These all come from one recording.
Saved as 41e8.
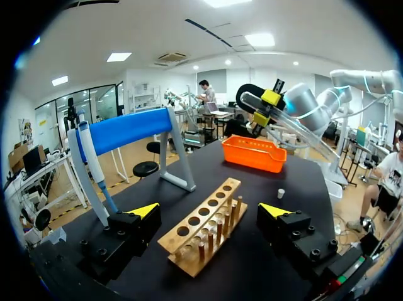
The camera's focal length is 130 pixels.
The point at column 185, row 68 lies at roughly 4.60 metres from the camera.
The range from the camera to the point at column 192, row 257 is 0.21 metres.
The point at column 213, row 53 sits 3.16 metres from the camera.
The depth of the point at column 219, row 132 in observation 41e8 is 3.88 metres.
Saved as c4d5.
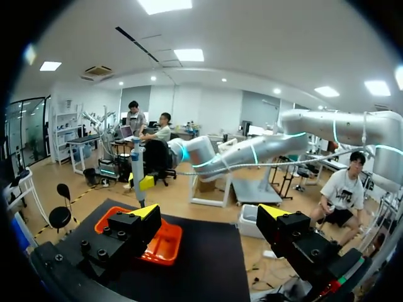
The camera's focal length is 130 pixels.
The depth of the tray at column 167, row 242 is 0.41 metres.
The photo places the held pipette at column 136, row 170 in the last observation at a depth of 0.25 metres.
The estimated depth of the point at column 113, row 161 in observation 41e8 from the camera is 2.41 metres.
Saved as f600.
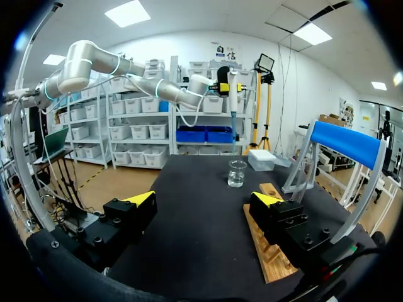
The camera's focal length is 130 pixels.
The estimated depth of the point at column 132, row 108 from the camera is 1.77 metres.
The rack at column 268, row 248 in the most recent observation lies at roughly 0.18 metres from the camera.
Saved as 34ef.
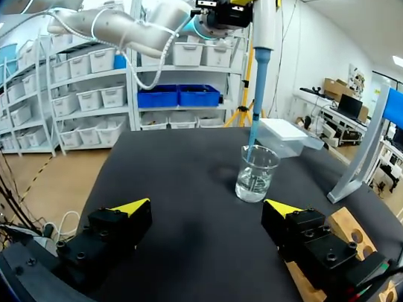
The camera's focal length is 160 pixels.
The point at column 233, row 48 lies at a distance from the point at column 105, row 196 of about 2.02 metres.
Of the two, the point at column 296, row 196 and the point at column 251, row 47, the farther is the point at column 251, row 47.
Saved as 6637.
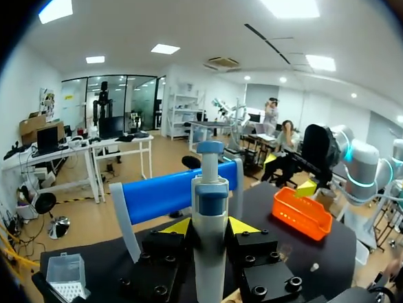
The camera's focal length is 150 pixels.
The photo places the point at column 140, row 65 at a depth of 4.28 metres.
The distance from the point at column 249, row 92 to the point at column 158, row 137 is 4.29 metres.
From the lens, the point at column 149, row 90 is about 5.29 metres away.
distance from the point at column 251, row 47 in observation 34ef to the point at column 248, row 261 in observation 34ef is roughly 1.70 metres
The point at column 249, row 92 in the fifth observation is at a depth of 5.81 metres.
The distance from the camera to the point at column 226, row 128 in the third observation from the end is 2.24 metres.
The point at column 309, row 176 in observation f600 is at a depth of 0.16 metres.
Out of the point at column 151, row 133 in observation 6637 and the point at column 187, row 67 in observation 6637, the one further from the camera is the point at column 151, row 133 in observation 6637.
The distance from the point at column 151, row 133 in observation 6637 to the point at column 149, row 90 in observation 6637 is 1.82 metres.
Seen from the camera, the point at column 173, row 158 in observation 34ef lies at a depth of 0.36 metres.
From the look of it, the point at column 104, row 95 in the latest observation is 2.21 metres from the camera.
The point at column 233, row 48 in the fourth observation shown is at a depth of 1.62 metres.
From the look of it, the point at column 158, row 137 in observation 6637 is 4.72 metres from the camera.
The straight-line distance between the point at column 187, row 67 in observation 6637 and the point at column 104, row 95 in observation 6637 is 3.13 metres.
